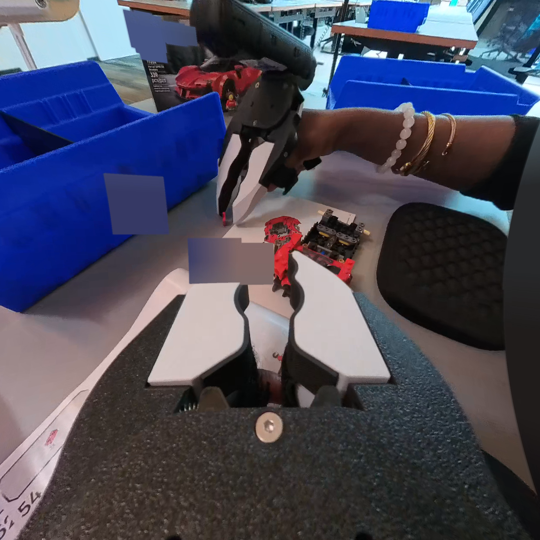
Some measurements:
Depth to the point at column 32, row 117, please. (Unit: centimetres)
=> 27.7cm
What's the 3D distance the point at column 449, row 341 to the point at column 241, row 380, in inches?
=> 7.9in
